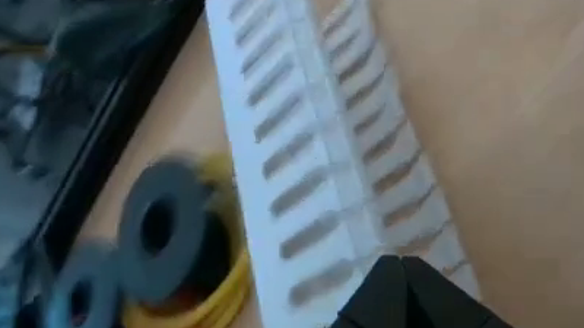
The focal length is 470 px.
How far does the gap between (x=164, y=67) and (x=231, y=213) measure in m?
0.141

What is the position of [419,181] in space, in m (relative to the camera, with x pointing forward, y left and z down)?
(0.168, -0.047, 0.006)

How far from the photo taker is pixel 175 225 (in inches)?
8.21

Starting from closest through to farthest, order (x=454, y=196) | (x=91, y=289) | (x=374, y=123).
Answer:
(x=454, y=196), (x=374, y=123), (x=91, y=289)

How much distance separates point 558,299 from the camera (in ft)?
0.410

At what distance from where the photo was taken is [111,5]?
11.84 inches

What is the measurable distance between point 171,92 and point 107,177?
7.8 centimetres

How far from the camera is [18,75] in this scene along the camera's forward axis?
9.025 feet

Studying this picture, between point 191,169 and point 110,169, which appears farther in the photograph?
point 110,169

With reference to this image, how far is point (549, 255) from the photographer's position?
0.130 metres

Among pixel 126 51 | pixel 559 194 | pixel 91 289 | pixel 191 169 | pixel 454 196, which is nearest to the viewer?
pixel 559 194

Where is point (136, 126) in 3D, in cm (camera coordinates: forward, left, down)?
(32.7, 9.9, -2.4)

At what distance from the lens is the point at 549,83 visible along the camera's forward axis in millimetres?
143

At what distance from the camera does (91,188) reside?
1.107 feet

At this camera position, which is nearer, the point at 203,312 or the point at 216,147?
the point at 203,312

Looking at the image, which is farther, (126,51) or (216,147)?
(126,51)

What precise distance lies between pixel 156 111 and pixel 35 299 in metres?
0.137

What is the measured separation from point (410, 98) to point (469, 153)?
3.5cm

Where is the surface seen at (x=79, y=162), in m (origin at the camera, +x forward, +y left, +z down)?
(0.331, 0.136, 0.000)

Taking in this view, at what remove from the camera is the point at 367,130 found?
19.0 cm

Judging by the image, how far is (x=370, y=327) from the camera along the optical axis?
6.9cm

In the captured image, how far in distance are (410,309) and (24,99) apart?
2902 millimetres

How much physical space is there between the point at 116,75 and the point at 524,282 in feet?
0.900
